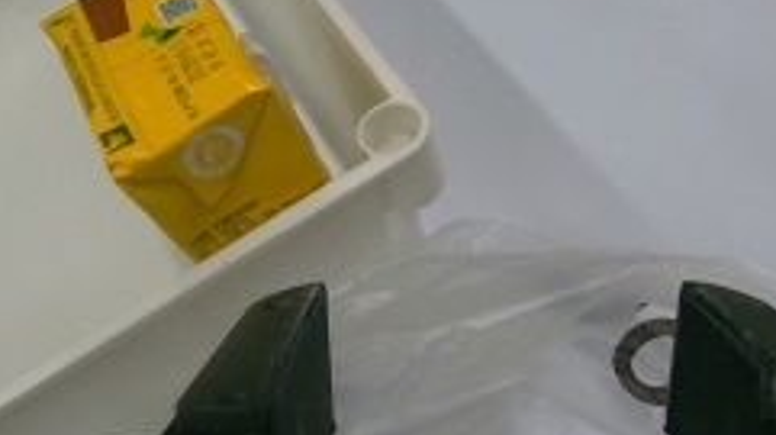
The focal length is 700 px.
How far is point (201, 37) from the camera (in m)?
0.159
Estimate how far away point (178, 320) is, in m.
0.178
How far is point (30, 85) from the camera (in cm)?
32.7
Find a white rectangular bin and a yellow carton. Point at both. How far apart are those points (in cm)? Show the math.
White rectangular bin: pixel (33, 320), depth: about 27.1 cm
Yellow carton: pixel (210, 156), depth: about 15.8 cm
Difference in the image plane: about 11.6 cm
Depth difference = 27.1 - 15.8 = 11.3 cm
Straight-line distance = sqrt(difference in the image plane^2 + depth difference^2) = sqrt(11.6^2 + 11.3^2) = 16.2 cm
